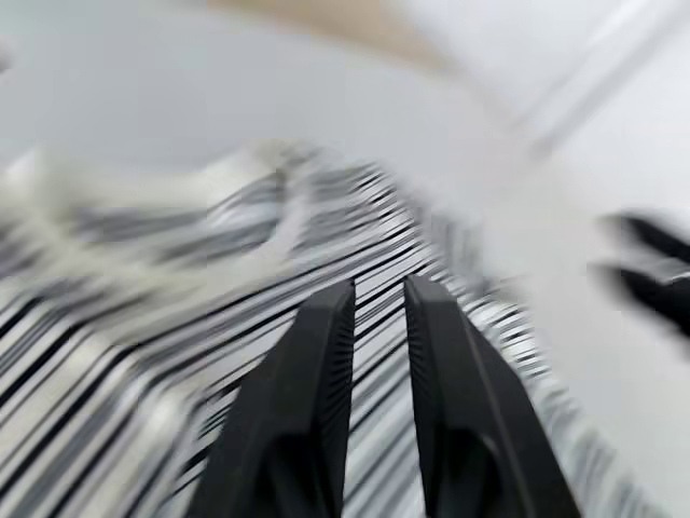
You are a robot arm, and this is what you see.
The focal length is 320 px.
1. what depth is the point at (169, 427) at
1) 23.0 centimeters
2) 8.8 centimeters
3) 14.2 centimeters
3)
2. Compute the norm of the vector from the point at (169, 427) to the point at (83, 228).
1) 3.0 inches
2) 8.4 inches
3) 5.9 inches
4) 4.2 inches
4)
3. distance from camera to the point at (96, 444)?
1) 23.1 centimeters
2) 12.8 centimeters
2)
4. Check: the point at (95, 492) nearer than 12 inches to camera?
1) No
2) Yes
2)
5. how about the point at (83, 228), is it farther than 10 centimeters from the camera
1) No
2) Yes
2)
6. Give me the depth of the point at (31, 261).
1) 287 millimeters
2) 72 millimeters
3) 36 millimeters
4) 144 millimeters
4)
